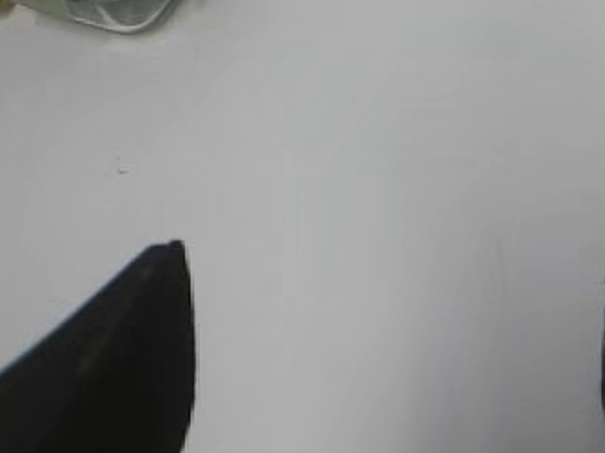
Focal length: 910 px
**How far away does the surface at (60,69) sit from the point where this was shot? Round it.**
The surface at (60,69) has a depth from the camera of 45 cm.

**Depth of the surface at (215,363) from the viewer? Round it.**
The range from the camera to the surface at (215,363) is 37 cm.

**What is the depth value of the surface at (522,448)? Round it.**
The distance from the camera to the surface at (522,448) is 33 cm.

**please estimate depth for the surface at (448,394)
Round it.**
Looking through the camera, the surface at (448,394) is about 34 cm away.

**Tell me if the surface at (406,126) is farther away than the surface at (139,400).**
Yes

